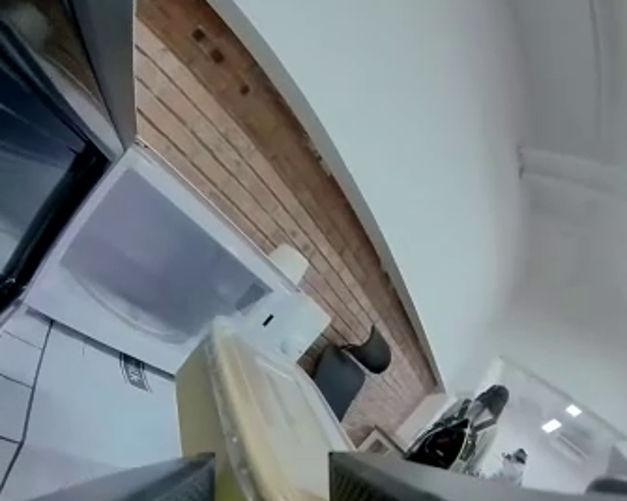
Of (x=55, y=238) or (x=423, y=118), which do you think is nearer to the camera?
(x=55, y=238)

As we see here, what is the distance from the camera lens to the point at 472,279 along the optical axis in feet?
6.016

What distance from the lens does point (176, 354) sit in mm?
376

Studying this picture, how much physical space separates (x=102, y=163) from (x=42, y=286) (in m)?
0.165

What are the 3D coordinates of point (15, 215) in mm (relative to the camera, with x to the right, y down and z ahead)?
(-221, -41, 150)

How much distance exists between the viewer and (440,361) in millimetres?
2043

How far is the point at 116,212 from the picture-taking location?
0.973 feet

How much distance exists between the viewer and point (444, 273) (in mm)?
1532

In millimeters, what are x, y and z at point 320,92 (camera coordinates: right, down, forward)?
(29, -432, 763)

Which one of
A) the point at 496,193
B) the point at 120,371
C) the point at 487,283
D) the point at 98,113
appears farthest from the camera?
the point at 487,283

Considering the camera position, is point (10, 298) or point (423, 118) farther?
point (423, 118)

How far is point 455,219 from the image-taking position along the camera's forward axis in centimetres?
142.0

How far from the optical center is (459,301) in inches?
71.66

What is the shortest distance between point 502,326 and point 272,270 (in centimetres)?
336.2

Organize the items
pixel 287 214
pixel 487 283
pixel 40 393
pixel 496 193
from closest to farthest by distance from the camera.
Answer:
pixel 40 393 < pixel 287 214 < pixel 496 193 < pixel 487 283

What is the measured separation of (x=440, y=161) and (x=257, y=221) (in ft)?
2.701

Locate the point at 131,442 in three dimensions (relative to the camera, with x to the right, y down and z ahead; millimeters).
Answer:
(-182, 190, 205)

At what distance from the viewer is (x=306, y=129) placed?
0.865 metres

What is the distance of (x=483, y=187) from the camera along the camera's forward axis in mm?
1531

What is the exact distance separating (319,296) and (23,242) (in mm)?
1049

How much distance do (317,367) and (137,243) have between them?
3.105 ft

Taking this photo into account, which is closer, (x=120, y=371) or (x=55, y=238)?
(x=55, y=238)

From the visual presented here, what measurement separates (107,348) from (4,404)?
0.653 ft
